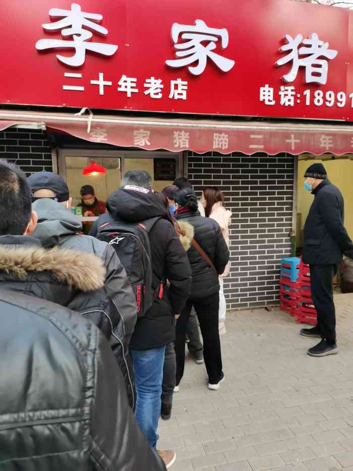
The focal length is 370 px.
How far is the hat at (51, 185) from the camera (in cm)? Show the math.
Endpoints: (27, 179), (68, 190)
True size ≈ 18.7 cm
Size in the image = √((68 − 27)² + (190 − 179)²) = 42 px
Depth = focal length × true size / size in the image = 370 × 18.7 / 42 = 164.7 cm
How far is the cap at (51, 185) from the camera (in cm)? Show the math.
Endpoints: (27, 179), (68, 190)
True size ≈ 18.7 cm
Size in the image = √((68 − 27)² + (190 − 179)²) = 42 px
Depth = focal length × true size / size in the image = 370 × 18.7 / 42 = 164.7 cm
